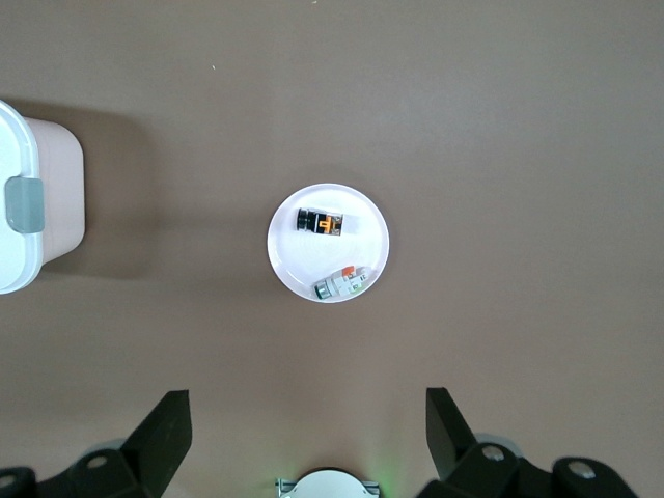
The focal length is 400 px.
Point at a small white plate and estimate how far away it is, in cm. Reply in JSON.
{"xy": [285, 255], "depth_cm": 63.0}
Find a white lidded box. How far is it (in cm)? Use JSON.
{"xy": [21, 208], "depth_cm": 46.3}
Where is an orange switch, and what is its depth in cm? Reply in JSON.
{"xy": [322, 222], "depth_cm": 58.1}
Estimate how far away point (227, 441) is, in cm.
71.4
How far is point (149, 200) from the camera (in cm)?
61.9
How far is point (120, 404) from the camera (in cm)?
70.2
